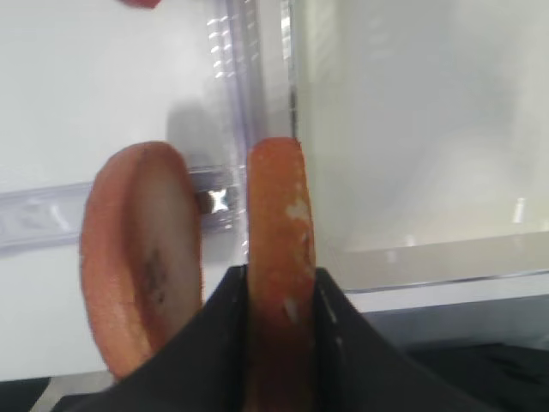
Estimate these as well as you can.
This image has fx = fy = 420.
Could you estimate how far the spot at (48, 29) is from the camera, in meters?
0.19
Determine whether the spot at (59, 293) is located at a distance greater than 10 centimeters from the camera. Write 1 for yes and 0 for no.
1
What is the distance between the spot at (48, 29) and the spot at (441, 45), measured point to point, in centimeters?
18
